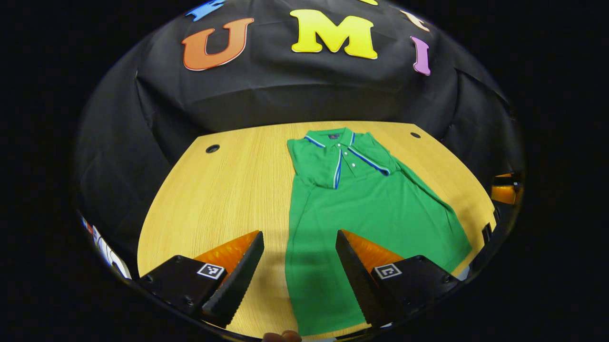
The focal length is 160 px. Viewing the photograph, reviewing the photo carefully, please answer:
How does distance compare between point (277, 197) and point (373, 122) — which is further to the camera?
point (373, 122)

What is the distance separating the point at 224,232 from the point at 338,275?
0.21m

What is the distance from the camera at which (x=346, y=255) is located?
108 mm

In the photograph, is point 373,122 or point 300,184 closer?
point 300,184

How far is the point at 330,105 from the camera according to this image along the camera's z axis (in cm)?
53.9

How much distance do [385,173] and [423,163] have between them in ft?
0.61

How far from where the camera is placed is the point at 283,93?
481 millimetres

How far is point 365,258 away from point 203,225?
0.919ft

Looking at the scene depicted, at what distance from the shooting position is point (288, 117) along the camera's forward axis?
55.8 centimetres

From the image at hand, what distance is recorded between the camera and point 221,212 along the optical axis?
25.8 centimetres

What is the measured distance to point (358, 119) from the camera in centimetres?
59.9

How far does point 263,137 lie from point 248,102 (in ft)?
0.59

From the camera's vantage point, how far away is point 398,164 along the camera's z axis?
337 mm

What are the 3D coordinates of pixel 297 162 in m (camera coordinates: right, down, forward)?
(-0.014, -0.032, 0.362)

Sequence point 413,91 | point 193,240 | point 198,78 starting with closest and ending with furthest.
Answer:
point 193,240, point 198,78, point 413,91

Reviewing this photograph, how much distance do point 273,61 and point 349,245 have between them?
0.60 metres

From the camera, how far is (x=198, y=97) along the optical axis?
1.340ft

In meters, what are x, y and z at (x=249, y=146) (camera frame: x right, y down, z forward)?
(-0.169, -0.099, 0.448)

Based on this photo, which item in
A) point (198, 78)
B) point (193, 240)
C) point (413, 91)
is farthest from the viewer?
point (413, 91)

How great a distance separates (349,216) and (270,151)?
29.0cm

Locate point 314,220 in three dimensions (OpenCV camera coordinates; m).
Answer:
(0.020, 0.090, 0.247)

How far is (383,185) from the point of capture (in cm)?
29.8

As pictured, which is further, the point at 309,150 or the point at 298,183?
the point at 309,150
